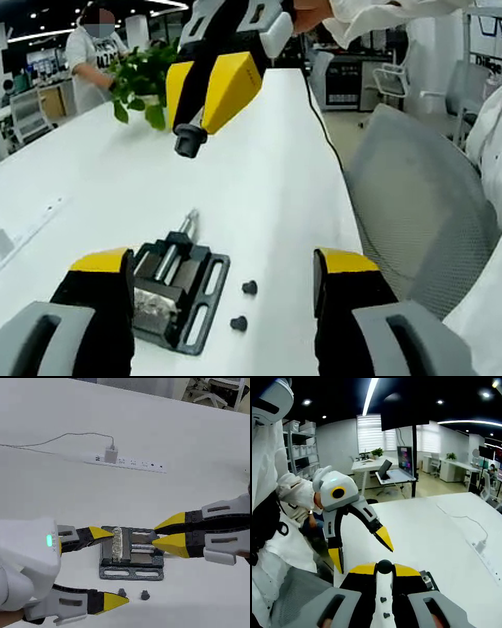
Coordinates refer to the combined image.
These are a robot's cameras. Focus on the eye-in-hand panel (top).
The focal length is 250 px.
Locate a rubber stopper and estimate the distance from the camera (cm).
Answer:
(187, 143), 13.1 cm

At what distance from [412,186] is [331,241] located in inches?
5.78

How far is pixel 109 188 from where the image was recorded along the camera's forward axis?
1.664 feet

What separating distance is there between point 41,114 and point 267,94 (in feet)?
9.681

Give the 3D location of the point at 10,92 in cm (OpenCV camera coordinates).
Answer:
(-359.7, -125.8, 230.5)

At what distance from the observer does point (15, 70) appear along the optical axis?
7.471ft

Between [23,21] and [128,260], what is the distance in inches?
258.66

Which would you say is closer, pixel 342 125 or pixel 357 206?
pixel 357 206

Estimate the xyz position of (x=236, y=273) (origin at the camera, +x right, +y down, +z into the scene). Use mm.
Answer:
(-17, 115, 326)

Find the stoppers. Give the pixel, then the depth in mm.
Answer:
[249, 286], 295 mm

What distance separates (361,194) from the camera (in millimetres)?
428

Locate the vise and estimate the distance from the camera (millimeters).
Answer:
(175, 284), 281 millimeters

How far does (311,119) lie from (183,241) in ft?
2.072

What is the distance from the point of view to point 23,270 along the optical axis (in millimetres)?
284

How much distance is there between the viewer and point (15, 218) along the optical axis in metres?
0.390

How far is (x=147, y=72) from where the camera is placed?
66.5cm

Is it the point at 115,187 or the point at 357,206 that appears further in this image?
the point at 115,187

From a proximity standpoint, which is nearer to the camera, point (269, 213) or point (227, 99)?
point (227, 99)

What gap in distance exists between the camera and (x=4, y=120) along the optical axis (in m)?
2.108

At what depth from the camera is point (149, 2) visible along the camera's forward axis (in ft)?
13.940
